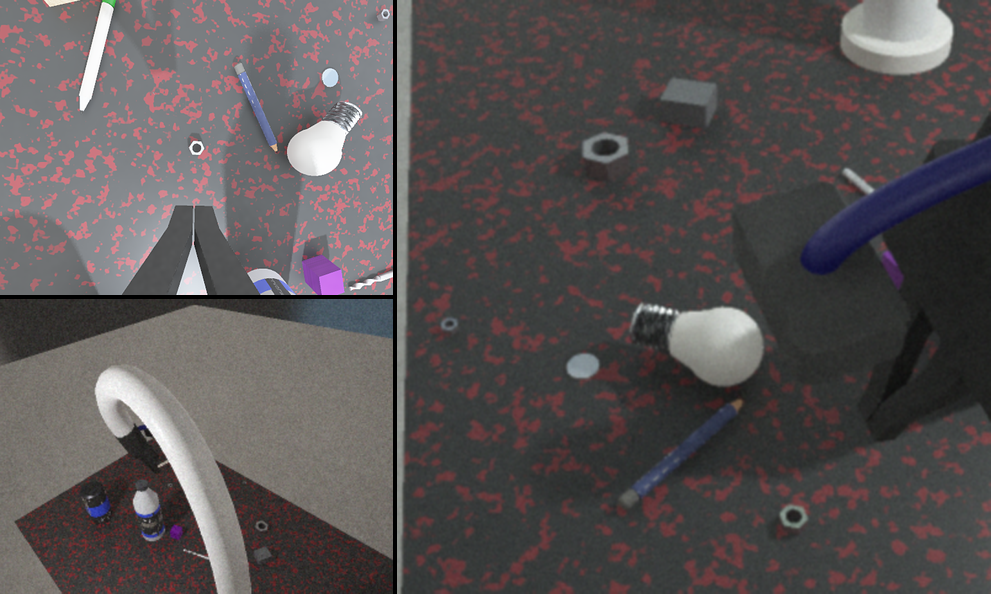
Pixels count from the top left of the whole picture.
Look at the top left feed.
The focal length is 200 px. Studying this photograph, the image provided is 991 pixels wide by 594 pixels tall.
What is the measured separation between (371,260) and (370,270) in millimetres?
12

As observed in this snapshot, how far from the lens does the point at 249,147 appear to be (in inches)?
8.10

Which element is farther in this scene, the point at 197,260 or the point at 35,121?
the point at 197,260

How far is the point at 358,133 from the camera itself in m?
0.225

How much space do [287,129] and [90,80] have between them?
194 mm

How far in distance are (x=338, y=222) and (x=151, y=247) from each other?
20.9cm

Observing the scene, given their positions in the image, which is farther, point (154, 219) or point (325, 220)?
point (325, 220)

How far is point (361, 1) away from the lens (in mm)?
215

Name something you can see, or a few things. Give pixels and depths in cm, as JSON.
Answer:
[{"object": "nut", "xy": [200, 150], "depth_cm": 19.2}, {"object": "bulb", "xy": [323, 141], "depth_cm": 17.2}, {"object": "pen", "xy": [256, 106], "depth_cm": 19.6}, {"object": "coin", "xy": [329, 77], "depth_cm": 21.3}, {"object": "cube", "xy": [323, 277], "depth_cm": 19.9}]

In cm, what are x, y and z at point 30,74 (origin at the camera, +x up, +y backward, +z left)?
(6.1, -17.2, 14.1)

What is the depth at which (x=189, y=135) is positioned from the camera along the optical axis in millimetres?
196

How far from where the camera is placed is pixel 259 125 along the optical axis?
0.206m

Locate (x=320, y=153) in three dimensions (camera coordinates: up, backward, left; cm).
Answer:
(-0.6, -17.0, -10.6)

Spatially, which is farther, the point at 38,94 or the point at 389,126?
the point at 389,126

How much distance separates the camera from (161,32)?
0.186m

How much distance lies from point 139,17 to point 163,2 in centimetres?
2.6

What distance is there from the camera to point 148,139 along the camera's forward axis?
0.190 m

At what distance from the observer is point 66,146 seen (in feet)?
0.589
